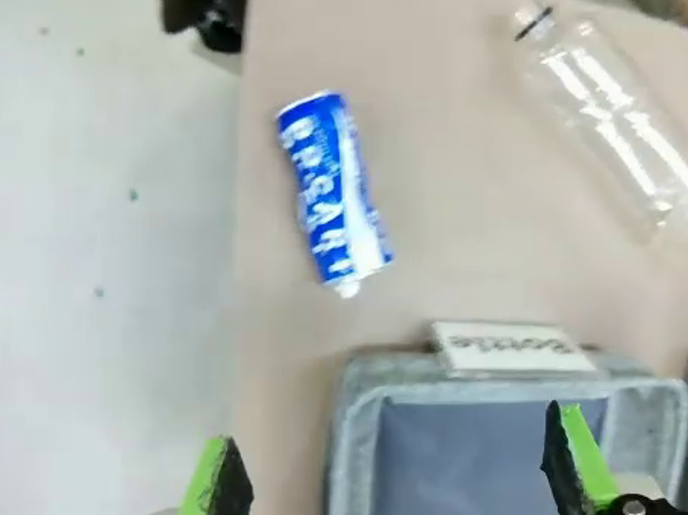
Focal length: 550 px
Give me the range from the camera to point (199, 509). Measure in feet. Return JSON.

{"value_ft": 0.3}

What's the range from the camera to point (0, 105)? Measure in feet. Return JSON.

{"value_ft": 3.9}

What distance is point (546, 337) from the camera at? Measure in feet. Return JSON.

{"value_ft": 1.4}

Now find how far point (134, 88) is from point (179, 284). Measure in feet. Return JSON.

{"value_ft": 1.6}

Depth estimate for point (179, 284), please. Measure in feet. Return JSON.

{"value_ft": 4.1}

